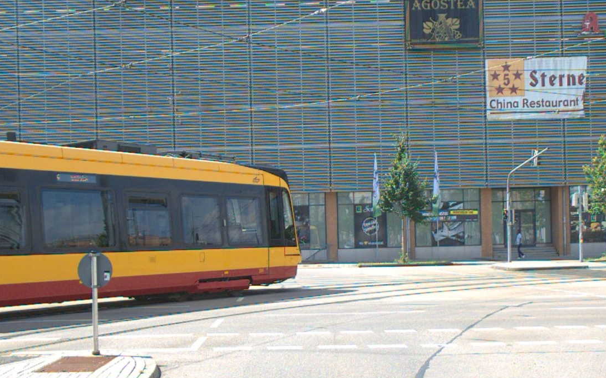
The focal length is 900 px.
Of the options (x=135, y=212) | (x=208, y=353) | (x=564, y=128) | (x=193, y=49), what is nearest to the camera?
(x=208, y=353)

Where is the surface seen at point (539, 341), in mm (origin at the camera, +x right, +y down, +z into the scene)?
(3294, 2016, 12333)

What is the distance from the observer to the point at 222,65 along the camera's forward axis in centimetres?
6271

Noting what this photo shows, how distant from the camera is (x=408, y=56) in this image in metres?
62.2

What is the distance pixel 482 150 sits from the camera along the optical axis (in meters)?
61.6

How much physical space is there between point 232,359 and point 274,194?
44.2 feet

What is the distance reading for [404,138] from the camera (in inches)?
2115

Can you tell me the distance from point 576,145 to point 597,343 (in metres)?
51.6

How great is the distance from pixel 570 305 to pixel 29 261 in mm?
10671

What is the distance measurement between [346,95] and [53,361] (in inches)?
2083

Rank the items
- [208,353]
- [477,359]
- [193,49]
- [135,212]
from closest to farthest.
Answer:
[477,359], [208,353], [135,212], [193,49]

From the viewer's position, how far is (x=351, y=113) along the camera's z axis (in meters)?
62.3

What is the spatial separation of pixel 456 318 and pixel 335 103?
47375 mm

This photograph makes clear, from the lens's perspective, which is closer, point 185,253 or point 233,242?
point 185,253

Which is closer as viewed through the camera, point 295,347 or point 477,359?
point 477,359

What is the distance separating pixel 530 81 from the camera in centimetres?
6157

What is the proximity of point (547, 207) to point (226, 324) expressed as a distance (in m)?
52.2

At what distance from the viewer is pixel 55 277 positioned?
18021mm

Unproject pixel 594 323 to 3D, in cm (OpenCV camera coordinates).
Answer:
(473, 208, 1440)

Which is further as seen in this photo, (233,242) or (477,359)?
(233,242)

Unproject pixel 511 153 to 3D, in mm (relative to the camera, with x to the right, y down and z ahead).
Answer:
(14286, -2349, 61411)

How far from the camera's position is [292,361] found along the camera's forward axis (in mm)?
10702

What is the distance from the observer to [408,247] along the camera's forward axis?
5982 centimetres
